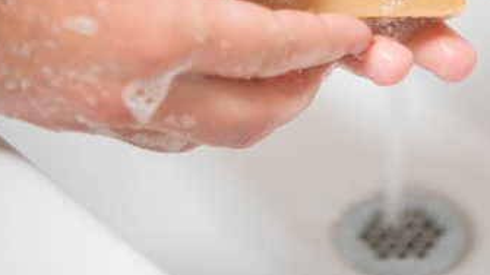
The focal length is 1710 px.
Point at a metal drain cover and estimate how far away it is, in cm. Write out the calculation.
Position in the image: (404, 239)
Edges: (335, 240), (470, 236)
Apparent size = sqrt((470 - 335)**2 + (240 - 236)**2) = 135 px
Physical size ~ 5.4 cm
Depth = focal length * physical size / apparent size = 1710 * 5.4 / 135 = 68.4 cm
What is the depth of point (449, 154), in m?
0.728
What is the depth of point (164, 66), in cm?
47.1
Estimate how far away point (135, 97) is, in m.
0.479
